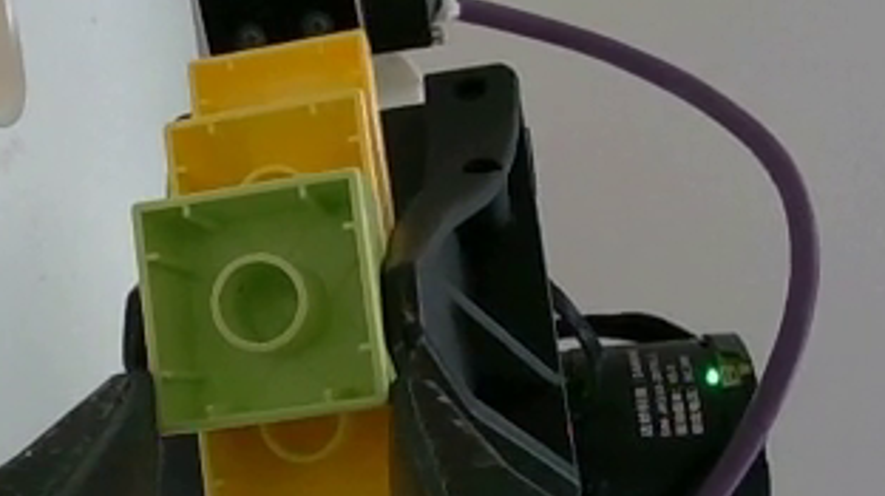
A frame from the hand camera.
### Would the green brick at (x=259, y=276) make it through a 2 centimeters-wide passage?
1) No
2) Yes
1)

### What's the camera depth reading for the yellow brick at (x=299, y=474)?
1) 17.1 centimeters
2) 11.5 centimeters
3) 7.7 centimeters
4) 5.2 centimeters
1)

